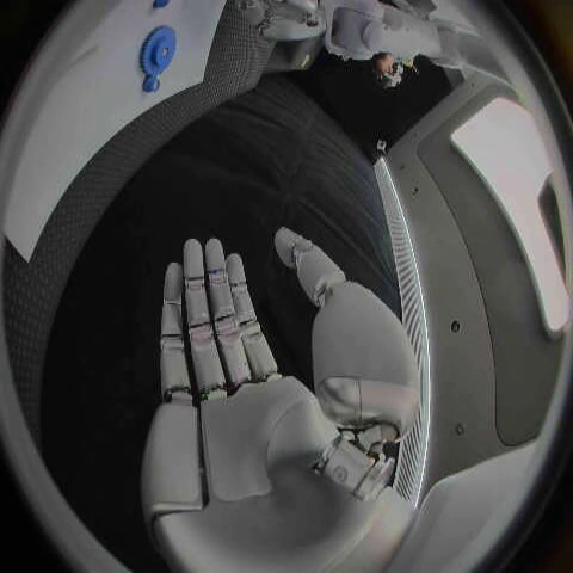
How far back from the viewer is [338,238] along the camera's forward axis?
1.155m

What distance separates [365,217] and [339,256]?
31.41 inches

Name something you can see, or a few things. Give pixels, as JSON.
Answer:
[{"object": "disc", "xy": [158, 54]}]

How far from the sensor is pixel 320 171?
125.7cm

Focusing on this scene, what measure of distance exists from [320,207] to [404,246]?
1.387m

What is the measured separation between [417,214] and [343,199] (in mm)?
1248

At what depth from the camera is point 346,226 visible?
1275 millimetres

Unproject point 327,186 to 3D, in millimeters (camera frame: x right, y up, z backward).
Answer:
(398, 686, -1260)

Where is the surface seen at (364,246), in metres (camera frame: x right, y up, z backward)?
(0.776, 0.293, -1.370)

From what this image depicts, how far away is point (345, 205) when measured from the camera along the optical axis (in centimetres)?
135.5

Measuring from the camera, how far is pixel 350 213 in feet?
4.520

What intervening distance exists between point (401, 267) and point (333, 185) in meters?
1.163

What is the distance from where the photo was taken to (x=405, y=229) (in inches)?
67.49

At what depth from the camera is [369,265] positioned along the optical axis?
132.0 centimetres

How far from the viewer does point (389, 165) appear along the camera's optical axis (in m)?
2.251
